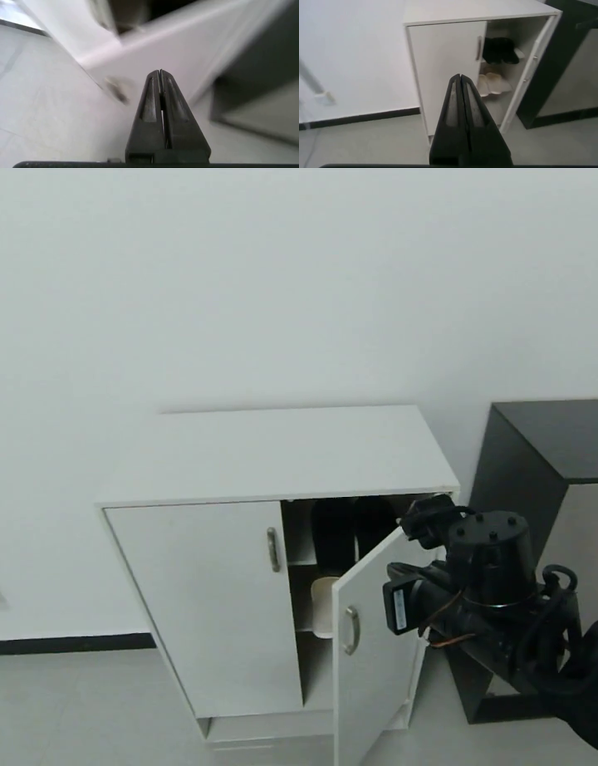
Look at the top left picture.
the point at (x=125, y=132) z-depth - 92.5 cm
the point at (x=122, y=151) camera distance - 88.7 cm
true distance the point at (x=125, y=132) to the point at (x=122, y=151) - 11.1 cm
